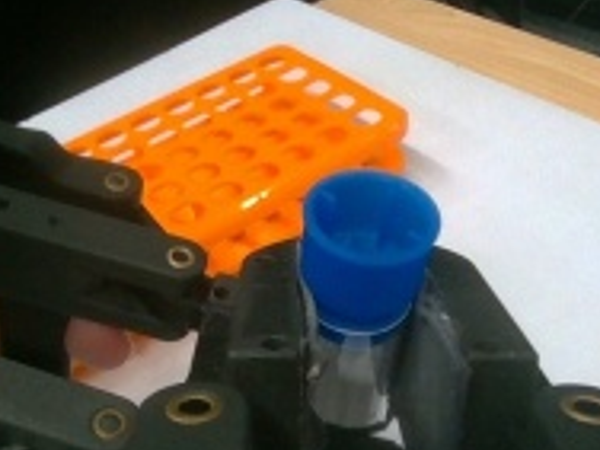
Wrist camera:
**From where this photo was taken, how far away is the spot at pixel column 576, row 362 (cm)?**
30

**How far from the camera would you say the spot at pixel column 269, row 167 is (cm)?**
36

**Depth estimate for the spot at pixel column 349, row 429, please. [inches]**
4

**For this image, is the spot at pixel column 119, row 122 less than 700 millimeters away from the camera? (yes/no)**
Yes.

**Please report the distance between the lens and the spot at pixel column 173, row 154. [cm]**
38

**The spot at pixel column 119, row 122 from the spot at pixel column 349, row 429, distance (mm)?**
345

